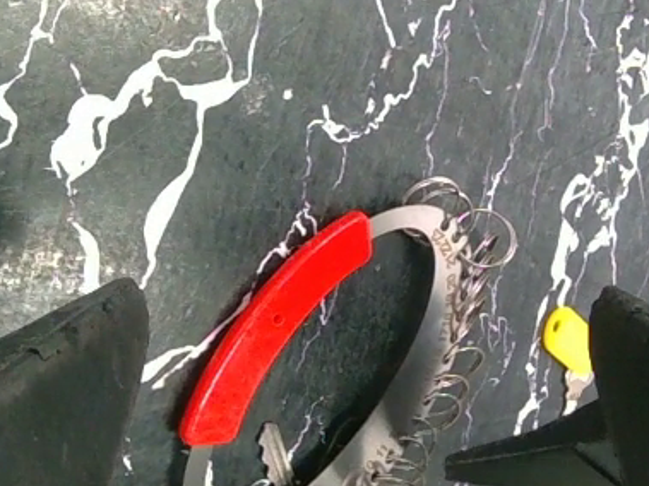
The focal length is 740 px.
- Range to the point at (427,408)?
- roughly 28.3 cm
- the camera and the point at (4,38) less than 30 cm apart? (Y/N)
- Y
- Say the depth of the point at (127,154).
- roughly 18.0 cm
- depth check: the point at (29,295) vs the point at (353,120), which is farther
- the point at (353,120)
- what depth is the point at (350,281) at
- roughly 24.0 cm
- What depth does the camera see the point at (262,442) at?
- roughly 23.3 cm
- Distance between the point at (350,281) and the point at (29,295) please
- roughly 10.0 cm
